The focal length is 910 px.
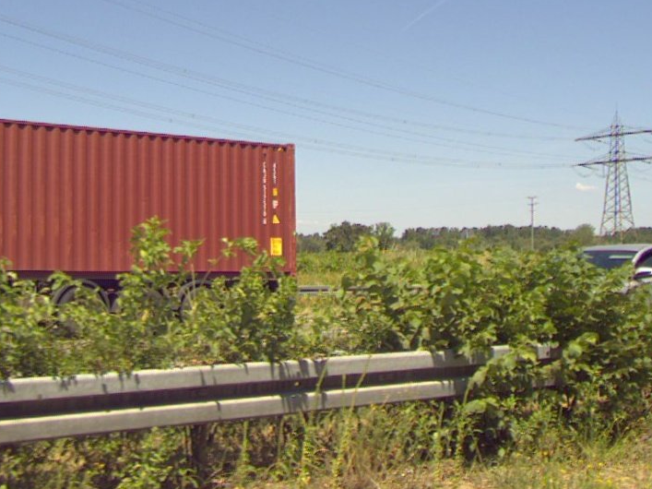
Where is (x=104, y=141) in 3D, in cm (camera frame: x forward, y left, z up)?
(1747, 438, 194)

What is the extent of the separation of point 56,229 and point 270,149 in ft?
17.8

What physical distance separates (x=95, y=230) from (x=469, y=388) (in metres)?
12.6

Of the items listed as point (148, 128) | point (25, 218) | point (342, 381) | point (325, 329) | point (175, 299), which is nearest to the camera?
point (342, 381)

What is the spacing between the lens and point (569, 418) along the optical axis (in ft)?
22.0

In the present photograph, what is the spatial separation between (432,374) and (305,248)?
14.6 meters

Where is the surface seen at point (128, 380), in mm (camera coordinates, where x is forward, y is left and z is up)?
(4574, 1013, -672)

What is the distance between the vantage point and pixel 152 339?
186 inches

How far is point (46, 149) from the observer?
16.8m

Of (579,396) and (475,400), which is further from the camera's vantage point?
(579,396)

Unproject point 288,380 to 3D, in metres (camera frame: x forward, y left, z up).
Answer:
(5.37, 0.23, -0.77)

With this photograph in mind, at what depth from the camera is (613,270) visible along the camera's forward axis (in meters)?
6.54

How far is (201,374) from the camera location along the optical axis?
4.87 metres

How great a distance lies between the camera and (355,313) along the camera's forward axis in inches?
237

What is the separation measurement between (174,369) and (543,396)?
8.74ft

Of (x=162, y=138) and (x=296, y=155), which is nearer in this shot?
(x=162, y=138)

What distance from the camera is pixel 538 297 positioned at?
6694 millimetres

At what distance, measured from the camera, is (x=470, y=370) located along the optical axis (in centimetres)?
593

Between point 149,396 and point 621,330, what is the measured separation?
149 inches

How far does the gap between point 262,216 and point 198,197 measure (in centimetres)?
168

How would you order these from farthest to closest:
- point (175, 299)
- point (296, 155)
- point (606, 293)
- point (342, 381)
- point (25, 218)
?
point (296, 155)
point (25, 218)
point (606, 293)
point (175, 299)
point (342, 381)

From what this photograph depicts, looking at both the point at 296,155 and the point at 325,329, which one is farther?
the point at 296,155

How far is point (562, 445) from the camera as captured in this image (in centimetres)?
594
